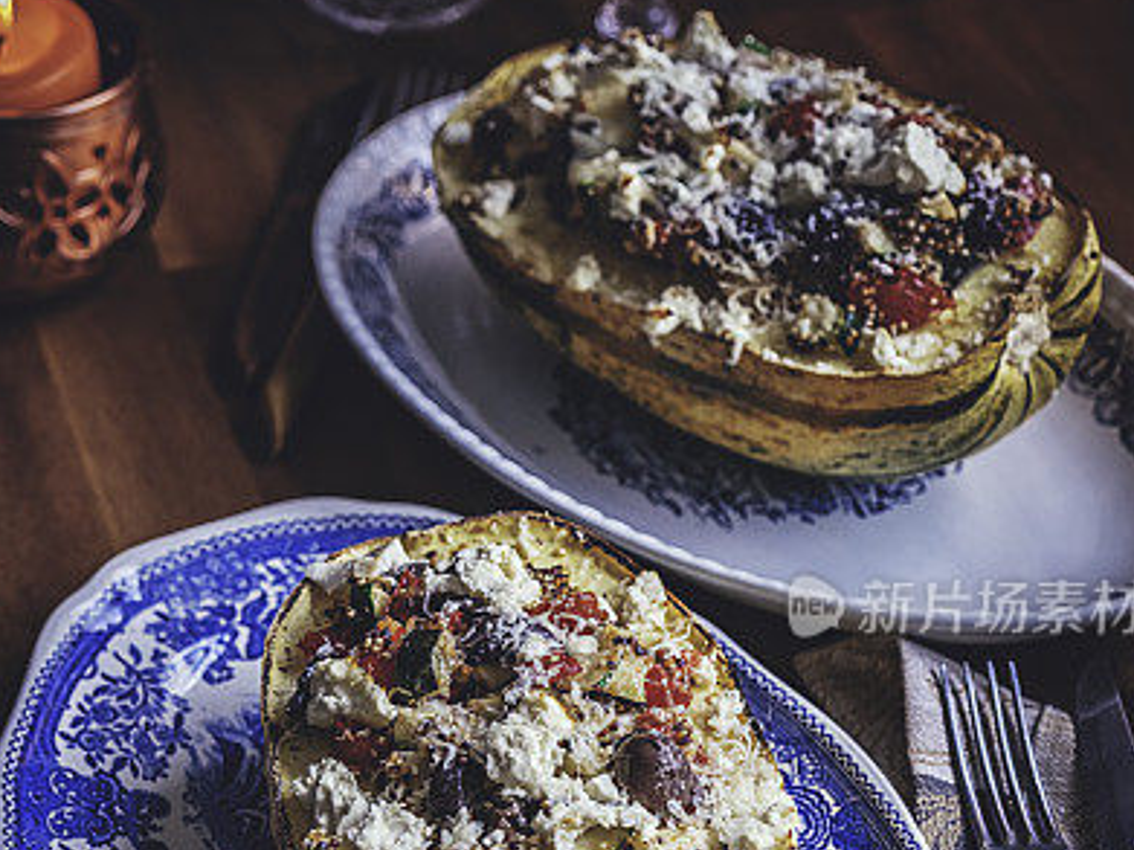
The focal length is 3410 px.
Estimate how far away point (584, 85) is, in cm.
107.8
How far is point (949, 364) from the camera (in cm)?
100.1
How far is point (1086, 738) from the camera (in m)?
0.971
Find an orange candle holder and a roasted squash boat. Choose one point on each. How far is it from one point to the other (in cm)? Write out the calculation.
Orange candle holder: pixel (7, 161), depth ≈ 106.3 cm
Roasted squash boat: pixel (772, 248), depth ≈ 102.2 cm
Gap in the image plane ≈ 23.7 cm
Depth gap = 106.3 - 102.2 = 4.1 cm
Straight-line distance = √(gap in the image plane² + depth gap²) = √(23.7² + 4.1²) = 24.1 cm
